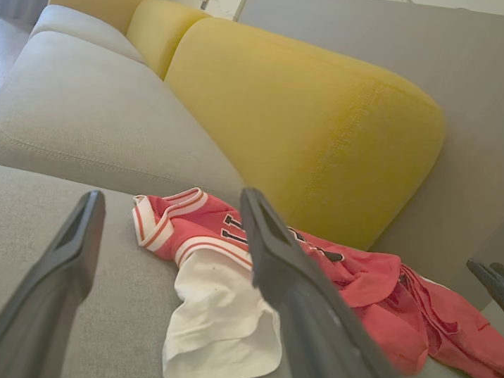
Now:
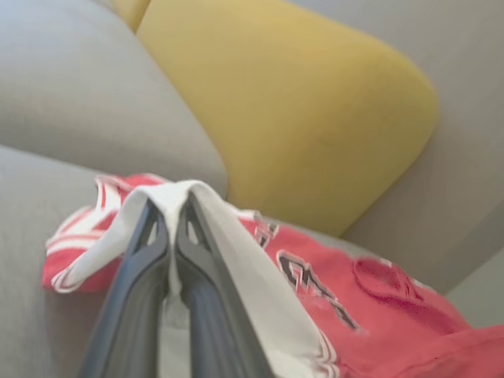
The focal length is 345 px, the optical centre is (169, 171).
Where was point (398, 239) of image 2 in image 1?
[425, 250]
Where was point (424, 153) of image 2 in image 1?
[439, 166]
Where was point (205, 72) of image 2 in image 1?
[226, 109]
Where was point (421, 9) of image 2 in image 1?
[422, 34]
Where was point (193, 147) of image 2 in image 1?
[218, 174]
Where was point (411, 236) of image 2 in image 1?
[437, 246]
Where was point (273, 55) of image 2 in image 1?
[284, 89]
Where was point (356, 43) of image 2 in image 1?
[356, 72]
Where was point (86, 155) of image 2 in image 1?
[125, 185]
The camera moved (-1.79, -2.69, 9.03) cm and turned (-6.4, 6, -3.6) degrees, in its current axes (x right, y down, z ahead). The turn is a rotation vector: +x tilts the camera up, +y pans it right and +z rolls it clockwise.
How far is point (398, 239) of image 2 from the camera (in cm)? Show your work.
Same point in image 1: (425, 250)
Lens distortion: too large to triangulate
Estimated depth ≈ 73.3 cm
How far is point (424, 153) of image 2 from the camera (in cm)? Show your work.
Same point in image 1: (439, 166)
Lens distortion: too large to triangulate
Estimated depth ≈ 73.1 cm
